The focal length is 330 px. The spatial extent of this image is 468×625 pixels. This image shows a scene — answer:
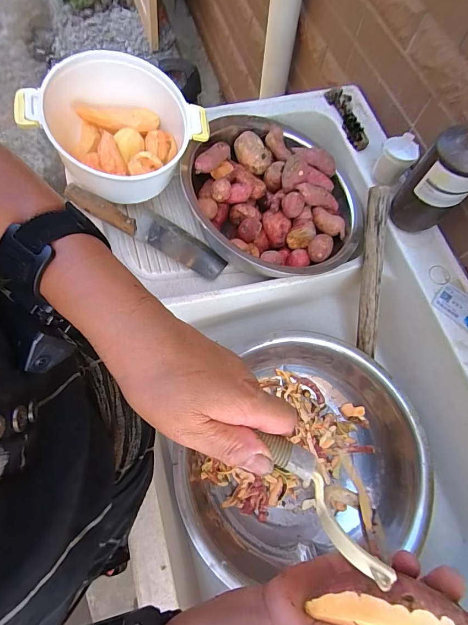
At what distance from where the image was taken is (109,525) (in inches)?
12.05

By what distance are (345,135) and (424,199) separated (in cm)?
23.8

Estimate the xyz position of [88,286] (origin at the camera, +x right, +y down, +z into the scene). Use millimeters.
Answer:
(-81, -15, 183)

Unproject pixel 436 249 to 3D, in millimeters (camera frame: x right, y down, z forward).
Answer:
(346, -107, 584)

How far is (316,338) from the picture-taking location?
0.609 m

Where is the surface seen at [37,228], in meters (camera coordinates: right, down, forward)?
(-0.115, -0.049, 0.192)

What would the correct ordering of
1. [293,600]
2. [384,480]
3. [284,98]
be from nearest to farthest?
[293,600], [384,480], [284,98]

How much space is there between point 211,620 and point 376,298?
0.533 m

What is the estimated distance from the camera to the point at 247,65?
53.04 inches

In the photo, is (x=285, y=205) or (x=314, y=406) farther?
(x=314, y=406)

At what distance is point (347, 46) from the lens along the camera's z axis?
2.373 ft

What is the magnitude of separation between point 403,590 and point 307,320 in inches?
22.17

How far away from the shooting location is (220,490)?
600 mm

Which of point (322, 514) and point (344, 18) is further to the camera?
point (344, 18)

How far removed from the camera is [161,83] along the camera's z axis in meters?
0.545

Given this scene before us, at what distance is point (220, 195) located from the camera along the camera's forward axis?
0.581 m

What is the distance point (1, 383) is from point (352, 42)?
87.2cm

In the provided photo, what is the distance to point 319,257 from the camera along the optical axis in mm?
589

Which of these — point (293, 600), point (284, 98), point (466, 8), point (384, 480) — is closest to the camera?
point (293, 600)

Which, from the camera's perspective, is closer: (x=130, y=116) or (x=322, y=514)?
(x=322, y=514)

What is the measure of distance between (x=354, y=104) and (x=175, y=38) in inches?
67.74

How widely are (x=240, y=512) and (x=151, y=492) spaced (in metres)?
0.242

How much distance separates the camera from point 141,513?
0.405m
